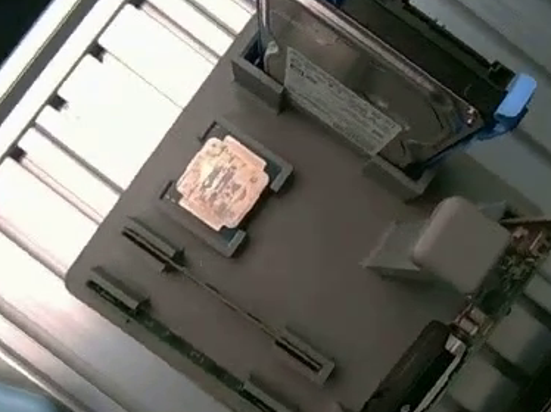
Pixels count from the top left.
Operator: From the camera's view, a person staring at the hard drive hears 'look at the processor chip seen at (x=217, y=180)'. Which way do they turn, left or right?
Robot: left
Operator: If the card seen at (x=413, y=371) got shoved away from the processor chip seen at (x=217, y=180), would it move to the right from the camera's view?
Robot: yes
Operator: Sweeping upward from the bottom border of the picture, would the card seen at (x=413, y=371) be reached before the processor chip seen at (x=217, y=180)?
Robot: yes
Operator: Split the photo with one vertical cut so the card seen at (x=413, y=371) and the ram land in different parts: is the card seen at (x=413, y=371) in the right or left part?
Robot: right
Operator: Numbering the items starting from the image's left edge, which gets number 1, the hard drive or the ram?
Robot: the ram
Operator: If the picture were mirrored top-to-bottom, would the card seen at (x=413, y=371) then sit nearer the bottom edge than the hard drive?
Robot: no
